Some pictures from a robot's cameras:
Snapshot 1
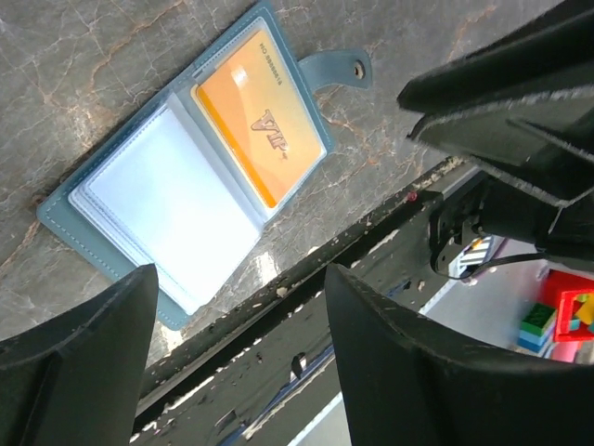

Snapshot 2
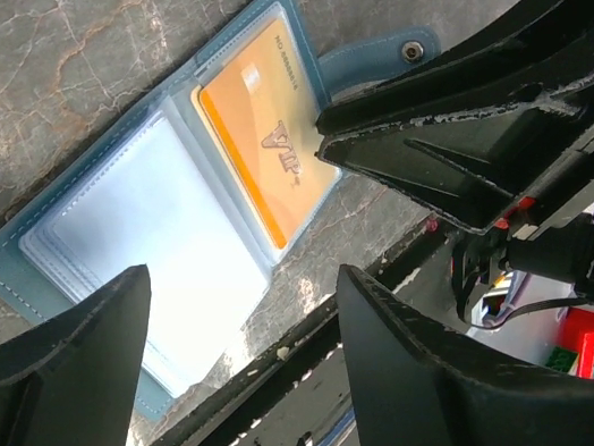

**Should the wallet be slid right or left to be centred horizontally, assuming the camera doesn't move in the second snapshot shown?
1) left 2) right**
2)

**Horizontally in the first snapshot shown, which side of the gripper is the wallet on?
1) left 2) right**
1)

